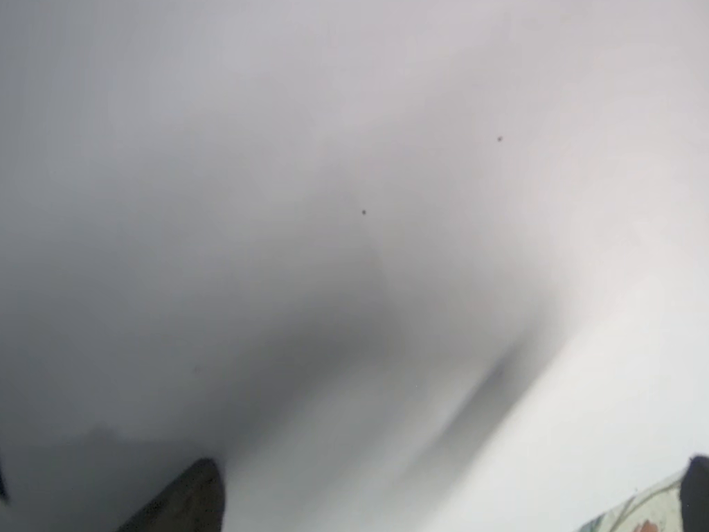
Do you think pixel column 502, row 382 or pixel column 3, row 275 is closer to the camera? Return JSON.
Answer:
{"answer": "pixel column 3, row 275"}
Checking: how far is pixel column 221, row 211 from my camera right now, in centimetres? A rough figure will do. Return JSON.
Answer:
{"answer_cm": 10}
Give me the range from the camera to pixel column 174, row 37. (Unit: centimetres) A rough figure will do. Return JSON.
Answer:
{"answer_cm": 9}
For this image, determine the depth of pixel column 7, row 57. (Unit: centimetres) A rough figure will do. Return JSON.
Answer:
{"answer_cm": 9}
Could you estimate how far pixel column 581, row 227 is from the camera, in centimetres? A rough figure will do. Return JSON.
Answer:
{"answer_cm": 12}
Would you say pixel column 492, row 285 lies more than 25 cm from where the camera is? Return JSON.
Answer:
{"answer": false}
